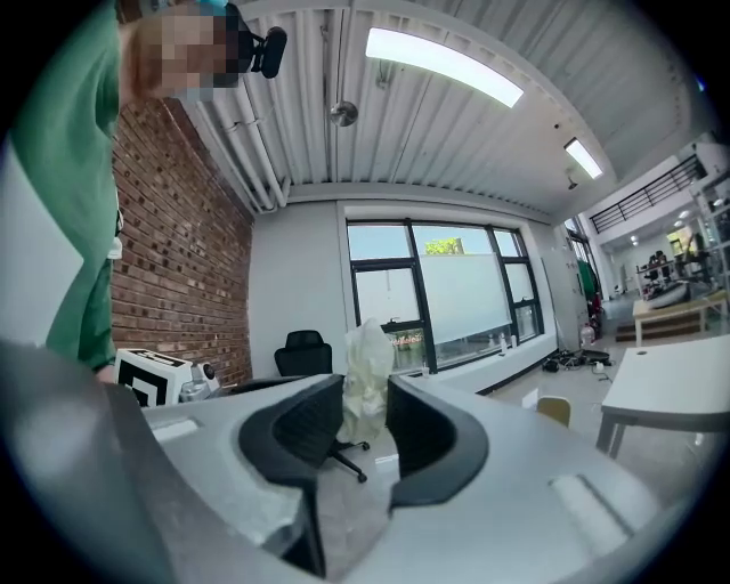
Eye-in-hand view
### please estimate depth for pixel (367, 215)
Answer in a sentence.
Its depth is about 2.25 m.

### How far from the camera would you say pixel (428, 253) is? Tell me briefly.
About 2.43 m.

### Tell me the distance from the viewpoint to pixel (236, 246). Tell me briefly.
Maybe 1.46 m.

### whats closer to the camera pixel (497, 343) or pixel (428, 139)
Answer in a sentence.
Pixel (428, 139) is nearer the lens.

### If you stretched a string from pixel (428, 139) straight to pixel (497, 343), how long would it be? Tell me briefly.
Approximately 3.01 m.

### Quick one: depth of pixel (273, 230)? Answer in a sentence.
It's roughly 1.84 m from the lens.

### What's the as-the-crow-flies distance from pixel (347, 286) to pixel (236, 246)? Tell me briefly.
1.22 m

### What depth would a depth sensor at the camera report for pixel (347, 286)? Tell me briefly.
1.83 m, roughly.

